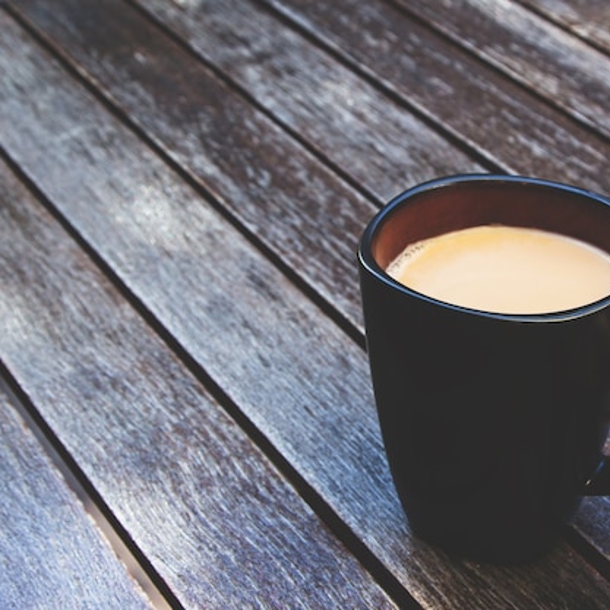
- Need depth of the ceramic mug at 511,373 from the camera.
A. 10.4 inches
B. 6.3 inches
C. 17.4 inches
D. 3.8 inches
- C
